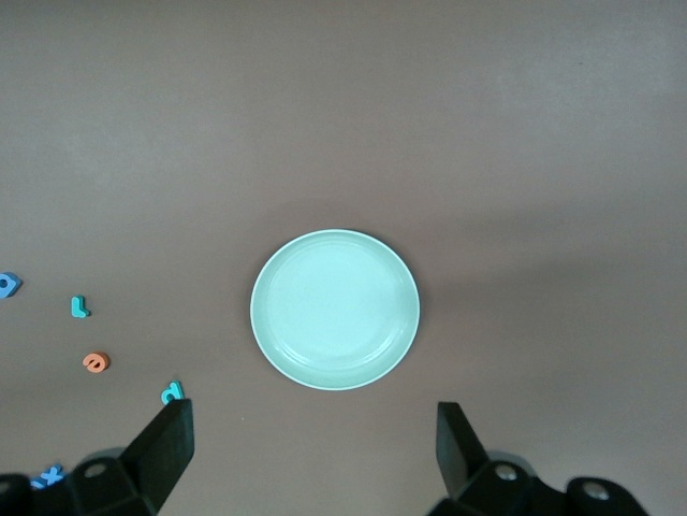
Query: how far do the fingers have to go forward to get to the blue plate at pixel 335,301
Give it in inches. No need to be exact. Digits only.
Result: 13
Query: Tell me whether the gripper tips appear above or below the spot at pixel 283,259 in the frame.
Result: Below
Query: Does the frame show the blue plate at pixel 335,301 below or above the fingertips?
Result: Above
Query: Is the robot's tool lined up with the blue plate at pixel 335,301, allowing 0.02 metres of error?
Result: Nope
